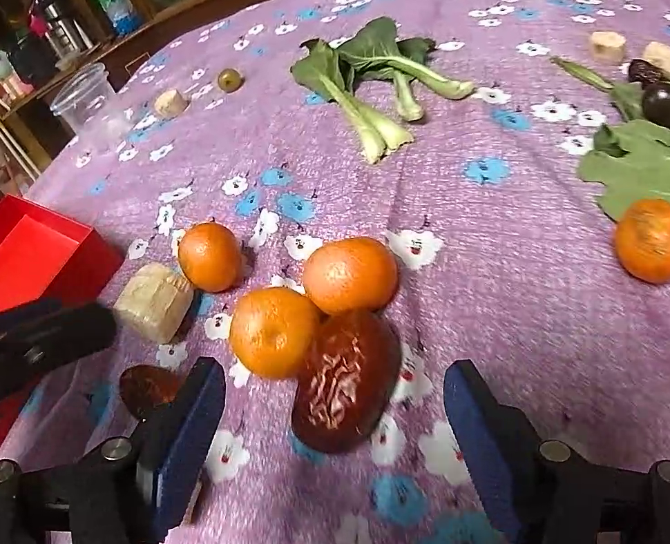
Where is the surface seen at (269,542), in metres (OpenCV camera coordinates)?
(-0.023, 0.096, 0.127)

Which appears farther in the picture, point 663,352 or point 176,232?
point 176,232

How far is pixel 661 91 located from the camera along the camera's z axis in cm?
16.7

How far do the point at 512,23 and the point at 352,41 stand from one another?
14.6 centimetres

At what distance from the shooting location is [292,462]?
0.145 metres

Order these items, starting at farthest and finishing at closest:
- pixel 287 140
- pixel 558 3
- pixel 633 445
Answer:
pixel 558 3 > pixel 287 140 > pixel 633 445

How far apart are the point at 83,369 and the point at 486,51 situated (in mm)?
355

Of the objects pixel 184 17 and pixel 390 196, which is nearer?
pixel 390 196

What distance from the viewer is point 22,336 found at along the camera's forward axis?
0.112m

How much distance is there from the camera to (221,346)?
0.187 meters

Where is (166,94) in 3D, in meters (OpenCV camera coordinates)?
(-0.176, -0.184, 0.390)

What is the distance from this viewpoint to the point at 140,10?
1185 millimetres

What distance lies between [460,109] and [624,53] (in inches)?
5.65

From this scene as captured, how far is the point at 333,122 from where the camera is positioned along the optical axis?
273 mm

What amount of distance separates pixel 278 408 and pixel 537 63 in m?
0.280

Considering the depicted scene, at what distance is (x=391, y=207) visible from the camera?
0.206 meters

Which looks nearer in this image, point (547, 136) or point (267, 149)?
point (547, 136)

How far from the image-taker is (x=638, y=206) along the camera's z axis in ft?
0.434

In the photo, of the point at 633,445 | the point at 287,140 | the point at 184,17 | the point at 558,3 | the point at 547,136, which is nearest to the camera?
the point at 633,445

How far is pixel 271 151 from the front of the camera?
10.88 inches

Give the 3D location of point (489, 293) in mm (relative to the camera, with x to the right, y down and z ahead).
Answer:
(62, 9, 162)

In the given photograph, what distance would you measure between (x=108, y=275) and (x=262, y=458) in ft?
0.579

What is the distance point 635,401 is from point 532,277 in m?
0.066
